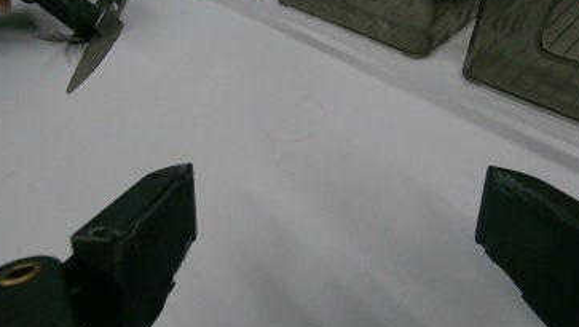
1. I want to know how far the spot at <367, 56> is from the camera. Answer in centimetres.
About 23.1 cm.
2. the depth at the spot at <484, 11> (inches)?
About 6.9 in.
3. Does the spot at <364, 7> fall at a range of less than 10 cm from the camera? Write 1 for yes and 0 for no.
0
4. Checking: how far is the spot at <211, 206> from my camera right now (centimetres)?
About 16.8 cm.
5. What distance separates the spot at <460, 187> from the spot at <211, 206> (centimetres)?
About 11.6 cm.
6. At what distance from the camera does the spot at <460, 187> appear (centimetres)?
About 15.5 cm.
